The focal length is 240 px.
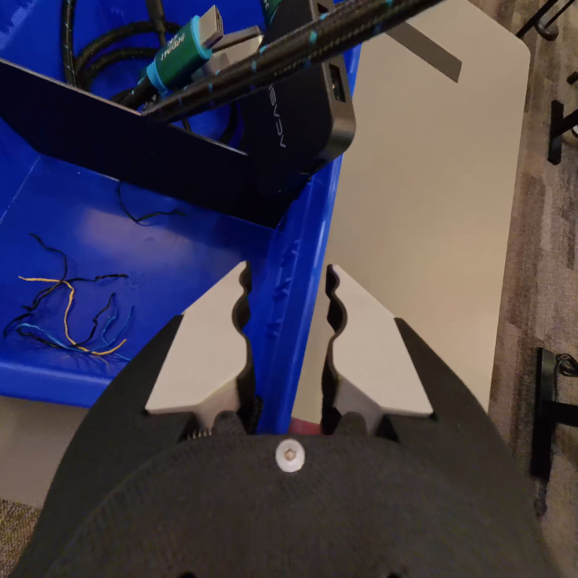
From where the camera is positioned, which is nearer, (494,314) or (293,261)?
(293,261)

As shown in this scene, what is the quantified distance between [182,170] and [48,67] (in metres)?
0.13

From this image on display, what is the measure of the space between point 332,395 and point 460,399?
0.03 meters

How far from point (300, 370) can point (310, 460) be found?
0.05 meters

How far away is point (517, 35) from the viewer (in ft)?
3.51

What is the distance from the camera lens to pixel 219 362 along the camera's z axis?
7.4 centimetres

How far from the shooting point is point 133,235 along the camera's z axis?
18.7cm

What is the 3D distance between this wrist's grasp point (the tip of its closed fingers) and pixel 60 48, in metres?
0.23

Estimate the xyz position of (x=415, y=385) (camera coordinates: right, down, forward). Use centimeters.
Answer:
(3.6, 2.7, 6.8)

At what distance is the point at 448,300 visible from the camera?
251 mm

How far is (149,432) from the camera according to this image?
2.24 inches

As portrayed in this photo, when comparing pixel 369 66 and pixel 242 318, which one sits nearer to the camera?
pixel 242 318

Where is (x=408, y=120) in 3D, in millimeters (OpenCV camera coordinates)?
(145, -205, 295)

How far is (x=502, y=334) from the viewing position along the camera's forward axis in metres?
1.15

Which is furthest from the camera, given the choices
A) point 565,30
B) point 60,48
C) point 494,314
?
point 565,30

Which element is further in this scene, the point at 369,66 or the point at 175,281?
the point at 369,66

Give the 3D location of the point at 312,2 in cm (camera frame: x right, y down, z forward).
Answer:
(0.8, -10.0, 8.4)

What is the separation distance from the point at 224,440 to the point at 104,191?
0.707ft

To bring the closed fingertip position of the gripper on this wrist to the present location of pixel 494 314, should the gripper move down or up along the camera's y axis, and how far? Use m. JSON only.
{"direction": "down", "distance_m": 0.042}

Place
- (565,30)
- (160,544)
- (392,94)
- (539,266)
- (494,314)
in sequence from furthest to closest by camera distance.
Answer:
(565,30) > (539,266) > (392,94) > (494,314) > (160,544)

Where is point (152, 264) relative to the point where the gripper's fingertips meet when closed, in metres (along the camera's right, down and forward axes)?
(-0.105, -0.004, 0.033)

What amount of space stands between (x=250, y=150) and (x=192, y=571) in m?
0.15

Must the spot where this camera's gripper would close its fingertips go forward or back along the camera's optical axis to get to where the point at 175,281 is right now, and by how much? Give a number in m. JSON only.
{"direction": "forward", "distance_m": 0.034}

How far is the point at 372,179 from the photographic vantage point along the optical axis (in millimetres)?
262

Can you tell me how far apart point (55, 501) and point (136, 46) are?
30.8cm

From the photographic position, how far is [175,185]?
181mm

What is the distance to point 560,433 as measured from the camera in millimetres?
1118
